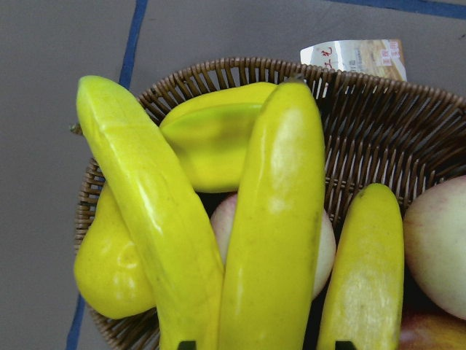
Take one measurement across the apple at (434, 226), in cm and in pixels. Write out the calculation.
Real span ≈ 6.5 cm
Edge pixels: (434, 186), (434, 302)
Span in pixels = 302 - 186 = 116 px
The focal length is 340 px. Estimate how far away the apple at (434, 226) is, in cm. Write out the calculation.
Distance from the camera = focal length × real span / span in pixels = 340 × 6.5 / 116 = 19.1 cm
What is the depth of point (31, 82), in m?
0.282
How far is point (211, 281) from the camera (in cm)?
16.2
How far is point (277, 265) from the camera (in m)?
0.142
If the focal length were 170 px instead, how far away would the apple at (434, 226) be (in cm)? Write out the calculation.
Distance from the camera = focal length × real span / span in pixels = 170 × 6.5 / 116 = 9.5 cm
